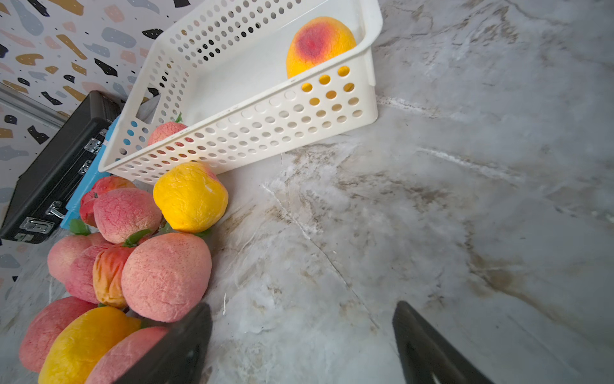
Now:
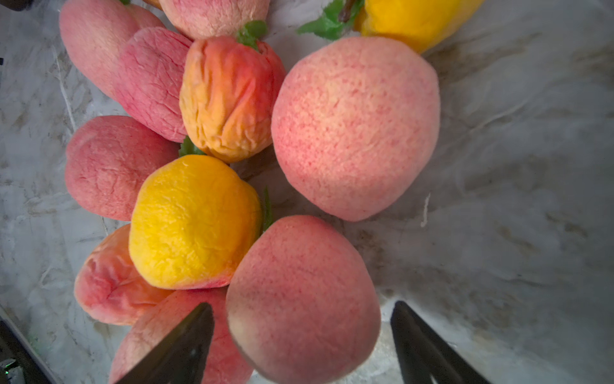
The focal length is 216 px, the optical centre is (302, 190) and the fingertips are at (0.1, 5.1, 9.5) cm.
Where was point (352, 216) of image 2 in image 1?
[171, 319]
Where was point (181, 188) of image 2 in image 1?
[76, 328]
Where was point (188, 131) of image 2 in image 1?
[96, 295]
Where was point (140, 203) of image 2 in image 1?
[53, 345]
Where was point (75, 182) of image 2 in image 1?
[24, 346]
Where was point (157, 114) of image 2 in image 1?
[85, 290]
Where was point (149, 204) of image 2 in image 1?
[56, 343]
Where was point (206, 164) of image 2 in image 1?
[99, 311]
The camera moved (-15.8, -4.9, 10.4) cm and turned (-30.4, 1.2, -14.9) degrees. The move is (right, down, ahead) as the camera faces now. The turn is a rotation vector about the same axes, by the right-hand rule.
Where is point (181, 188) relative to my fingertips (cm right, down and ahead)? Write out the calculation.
In image 1: (76, 328)
Lens distortion: small
Corrected for the turn = (76, 328) rotated by (30.4, -1.2, 14.9) degrees = (79, 146)
Disparity in x = 79 - 181 = -102 px
Pixels from centre = 79 - 302 = -223 px
Depth = (focal length * move right - pixels from centre * move ahead) / disparity = (216 * (-15.8) - (-223) * 10.4) / (-102) = (-3412.8 - (-2319.2)) / (-102) = -1093.6 / (-102) = 10.7 cm
Right of the camera = (x - centre x) * depth / focal length = (181 - 302) * 10.7 / 216 = -6.0 cm
Down from the camera = (y - centre y) * depth / focal length = (188 - 190) * 10.7 / 216 = -0.1 cm
Offset = (right, down, depth) - fingertips = (-6.0, -0.1, 10.7) - (0.1, 5.1, 9.5) = (-6.1, -5.2, 1.2) cm
Between the fingers? no
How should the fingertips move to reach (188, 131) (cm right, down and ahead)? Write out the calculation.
In image 1: (96, 295)
Lens distortion: small
Corrected for the turn = (96, 295) rotated by (30.4, -1.2, 14.9) degrees = (91, 121)
Disparity in x = 91 - 188 = -97 px
Pixels from centre = 91 - 302 = -211 px
Depth = (focal length * move right - pixels from centre * move ahead) / disparity = (216 * (-15.8) - (-211) * 10.4) / (-97) = (-3412.8 - (-2194.4)) / (-97) = -1218.4 / (-97) = 12.6 cm
Right of the camera ~ -6.7 cm
Down from the camera ~ -3.2 cm
Offset = (right, down, depth) - fingertips = (-6.7, -3.2, 12.6) - (0.1, 5.1, 9.5) = (-6.8, -8.3, 3.1) cm
Between the fingers? no
